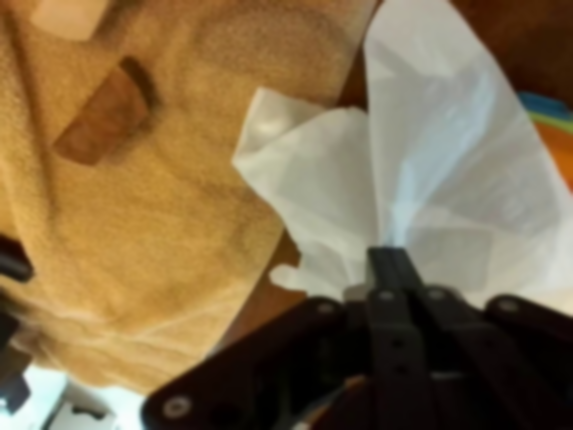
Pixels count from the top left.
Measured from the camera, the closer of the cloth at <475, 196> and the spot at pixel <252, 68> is the cloth at <475, 196>.
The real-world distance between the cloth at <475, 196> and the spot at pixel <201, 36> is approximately 14 cm.
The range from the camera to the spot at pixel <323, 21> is 19 cm.
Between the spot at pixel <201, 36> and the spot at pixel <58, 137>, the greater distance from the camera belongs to the spot at pixel <58, 137>.
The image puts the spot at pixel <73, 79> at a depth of 24 cm.
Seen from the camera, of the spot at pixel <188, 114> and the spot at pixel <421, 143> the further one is the spot at pixel <188, 114>.
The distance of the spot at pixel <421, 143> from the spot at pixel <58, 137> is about 19 cm.
